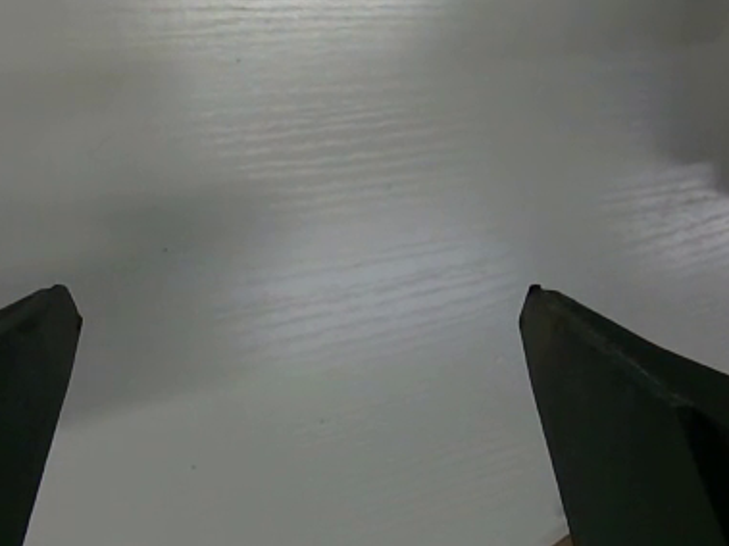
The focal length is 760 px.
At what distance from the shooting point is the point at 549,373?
0.440ft

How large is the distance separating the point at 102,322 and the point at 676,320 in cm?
21.7

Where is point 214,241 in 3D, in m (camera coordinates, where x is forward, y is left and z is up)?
(0.215, 0.043, 0.009)

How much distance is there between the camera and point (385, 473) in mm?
270

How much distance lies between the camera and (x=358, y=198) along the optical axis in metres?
0.23

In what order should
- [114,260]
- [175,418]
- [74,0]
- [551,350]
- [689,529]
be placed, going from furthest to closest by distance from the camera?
[175,418], [114,260], [74,0], [551,350], [689,529]

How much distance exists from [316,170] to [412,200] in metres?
0.03

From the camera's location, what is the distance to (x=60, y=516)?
0.23 meters

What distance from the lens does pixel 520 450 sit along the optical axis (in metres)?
0.29

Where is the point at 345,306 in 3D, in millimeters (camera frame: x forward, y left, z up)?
(240, 6, -10)

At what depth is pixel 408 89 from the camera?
22.3 cm

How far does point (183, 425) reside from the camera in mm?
232

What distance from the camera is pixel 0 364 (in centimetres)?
11.4

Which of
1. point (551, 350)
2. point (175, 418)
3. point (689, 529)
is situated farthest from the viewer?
point (175, 418)

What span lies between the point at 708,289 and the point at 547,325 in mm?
199

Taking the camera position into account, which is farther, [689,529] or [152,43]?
[152,43]

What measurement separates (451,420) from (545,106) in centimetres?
11.3

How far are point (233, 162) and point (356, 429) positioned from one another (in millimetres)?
103

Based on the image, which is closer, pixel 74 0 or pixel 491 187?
pixel 74 0

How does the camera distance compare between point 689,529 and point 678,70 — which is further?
point 678,70

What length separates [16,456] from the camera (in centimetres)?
12.0

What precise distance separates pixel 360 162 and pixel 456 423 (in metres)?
0.11

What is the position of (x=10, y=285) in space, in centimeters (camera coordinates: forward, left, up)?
(19.6, 9.4, -0.3)
